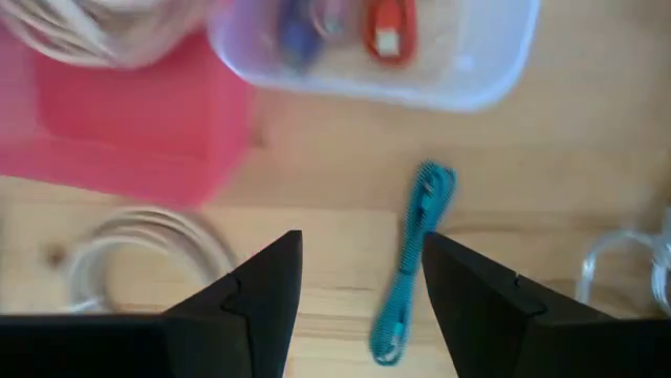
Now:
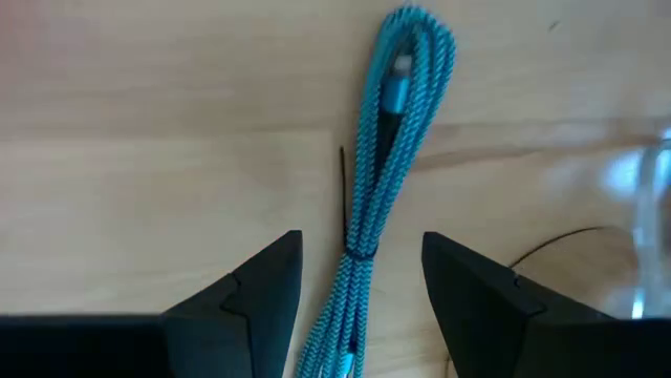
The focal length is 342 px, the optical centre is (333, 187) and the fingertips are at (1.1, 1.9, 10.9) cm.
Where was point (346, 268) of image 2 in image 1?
[398, 280]
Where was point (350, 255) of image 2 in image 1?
[401, 272]
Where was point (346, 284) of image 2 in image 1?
[398, 287]
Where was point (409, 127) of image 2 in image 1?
[432, 213]
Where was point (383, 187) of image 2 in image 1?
[417, 238]
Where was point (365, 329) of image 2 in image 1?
[408, 314]
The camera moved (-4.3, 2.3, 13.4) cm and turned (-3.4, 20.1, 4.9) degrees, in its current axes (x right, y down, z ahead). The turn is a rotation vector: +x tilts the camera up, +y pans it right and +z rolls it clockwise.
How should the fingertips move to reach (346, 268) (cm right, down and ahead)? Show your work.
In image 1: (398, 280)
Lens distortion: small
Without the rotation = (398, 280) rotated by (3.4, -20.1, -4.9) degrees = (284, 257)
Disparity in x = 284 - 346 = -62 px
Pixels from centre = 284 - 333 = -49 px
Depth = (focal length * move right - pixels from centre * move ahead) / disparity = (342 * (-4.3) - (-49) * 13.4) / (-62) = (-1470.6 - (-656.6)) / (-62) = -814 / (-62) = 13.1 cm
Right of the camera = (x - centre x) * depth / focal length = (346 - 333) * 13.1 / 342 = 0.5 cm
Down from the camera = (y - centre y) * depth / focal length = (268 - 187) * 13.1 / 342 = 3.1 cm
From the fingertips = (right, down, depth) - fingertips = (0.5, 3.1, 13.1) - (1.1, 1.9, 10.9) = (-0.6, 1.2, 2.2) cm
Is that point where the fingertips would close? no
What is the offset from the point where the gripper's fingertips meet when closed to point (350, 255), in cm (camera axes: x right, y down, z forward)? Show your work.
In image 1: (401, 272)
Lens distortion: small
Without the rotation = (401, 272) rotated by (3.4, -20.1, -4.9) degrees = (286, 249)
Disparity in x = 286 - 350 = -64 px
Pixels from centre = 286 - 333 = -47 px
Depth = (focal length * move right - pixels from centre * move ahead) / disparity = (342 * (-4.3) - (-47) * 13.4) / (-64) = (-1470.6 - (-629.8)) / (-64) = -840.8 / (-64) = 13.1 cm
Right of the camera = (x - centre x) * depth / focal length = (350 - 333) * 13.1 / 342 = 0.7 cm
Down from the camera = (y - centre y) * depth / focal length = (255 - 187) * 13.1 / 342 = 2.6 cm
From the fingertips = (right, down, depth) - fingertips = (0.7, 2.6, 13.1) - (1.1, 1.9, 10.9) = (-0.4, 0.7, 2.2) cm
Is that point where the fingertips would close? no
